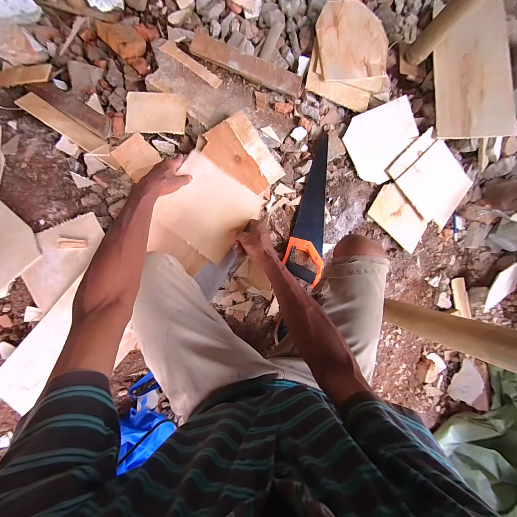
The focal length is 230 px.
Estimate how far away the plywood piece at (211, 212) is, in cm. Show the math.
Edges: (212, 162), (148, 251)
True size ≈ 26.4 cm
Apparent size = √((212 - 148)² + (251 - 162)²) = 110 px
Distance = focal length · true size / apparent size = 230 · 26.4 / 110 = 55.2 cm
